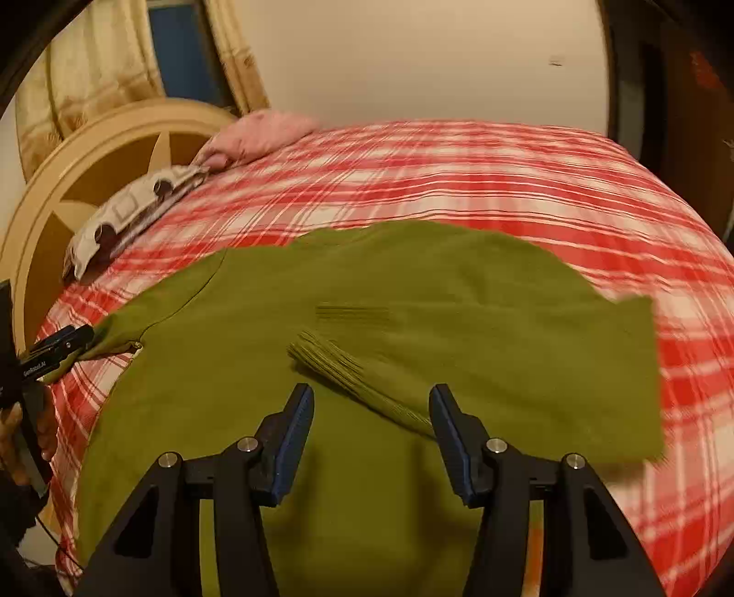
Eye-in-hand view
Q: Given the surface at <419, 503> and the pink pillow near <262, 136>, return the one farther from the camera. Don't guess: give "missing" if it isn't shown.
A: The pink pillow near <262, 136>.
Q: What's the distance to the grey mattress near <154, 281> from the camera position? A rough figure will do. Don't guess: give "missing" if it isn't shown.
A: missing
